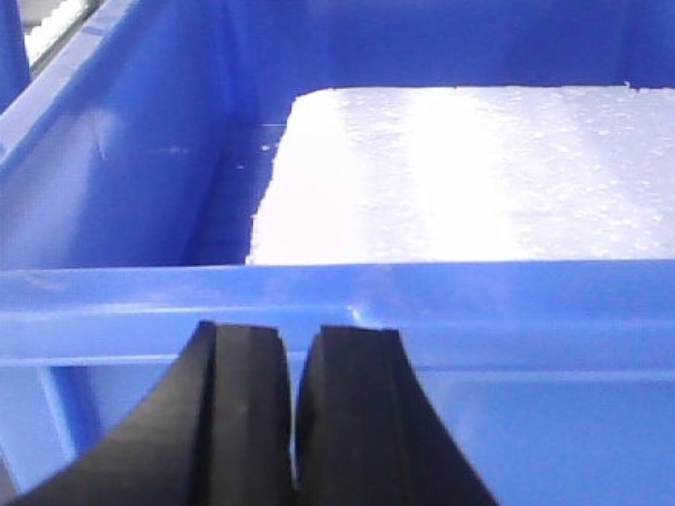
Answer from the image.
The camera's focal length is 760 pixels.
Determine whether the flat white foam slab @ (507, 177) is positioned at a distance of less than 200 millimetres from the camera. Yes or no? no
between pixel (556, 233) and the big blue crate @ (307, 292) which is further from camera pixel (556, 233)
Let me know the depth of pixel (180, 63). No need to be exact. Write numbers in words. four hundred forty-eight millimetres
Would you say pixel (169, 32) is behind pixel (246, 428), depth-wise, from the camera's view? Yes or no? yes
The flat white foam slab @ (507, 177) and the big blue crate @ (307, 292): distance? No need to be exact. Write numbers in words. two hundred sixty-two millimetres
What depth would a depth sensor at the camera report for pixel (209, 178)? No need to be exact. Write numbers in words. five hundred twenty-seven millimetres
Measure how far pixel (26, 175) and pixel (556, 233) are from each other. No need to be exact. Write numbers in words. two hundred thirty millimetres
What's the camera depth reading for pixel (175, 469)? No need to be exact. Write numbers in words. seventy-seven millimetres
